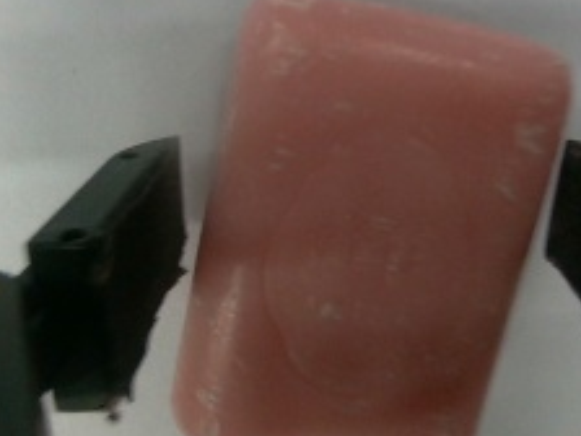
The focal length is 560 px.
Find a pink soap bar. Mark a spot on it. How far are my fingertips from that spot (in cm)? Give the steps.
Where the fingertips would meet: at (354, 196), depth: about 11.2 cm
Pink soap bar: at (398, 110), depth: about 8.5 cm
Forward = object depth - fingertip depth = 8.5 - 11.2 = -2.7 cm
Right of the fingertips: about 0.4 cm
Down from the fingertips: about -1.5 cm
Distance = sqrt(forward^2 + right^2 + down^2) = sqrt((-2.7)^2 + 0.4^2 + (-1.5)^2) = 3.1 cm
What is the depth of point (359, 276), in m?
0.090
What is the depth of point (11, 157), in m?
0.112
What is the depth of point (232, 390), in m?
0.093
